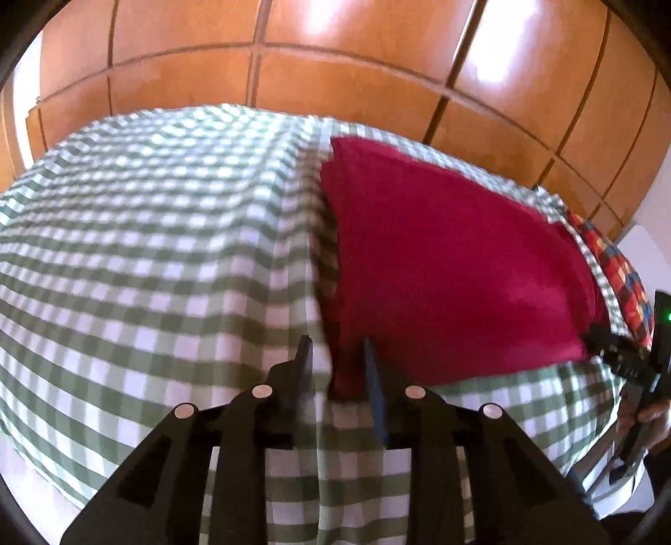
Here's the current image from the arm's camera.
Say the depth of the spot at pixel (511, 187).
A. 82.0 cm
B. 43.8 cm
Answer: B. 43.8 cm
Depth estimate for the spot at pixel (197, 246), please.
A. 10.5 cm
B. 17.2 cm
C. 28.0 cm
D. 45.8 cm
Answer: B. 17.2 cm
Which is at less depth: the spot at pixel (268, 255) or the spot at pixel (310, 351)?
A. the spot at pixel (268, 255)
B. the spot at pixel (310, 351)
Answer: B. the spot at pixel (310, 351)
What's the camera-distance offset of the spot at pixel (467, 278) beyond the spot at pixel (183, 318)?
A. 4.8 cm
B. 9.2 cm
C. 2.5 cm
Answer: C. 2.5 cm
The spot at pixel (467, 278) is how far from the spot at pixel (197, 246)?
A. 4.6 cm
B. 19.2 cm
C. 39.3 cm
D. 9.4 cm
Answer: B. 19.2 cm
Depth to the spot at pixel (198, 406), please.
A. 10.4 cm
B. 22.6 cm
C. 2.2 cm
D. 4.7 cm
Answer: A. 10.4 cm
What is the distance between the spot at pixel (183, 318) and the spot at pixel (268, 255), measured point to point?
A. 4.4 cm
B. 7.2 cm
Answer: B. 7.2 cm
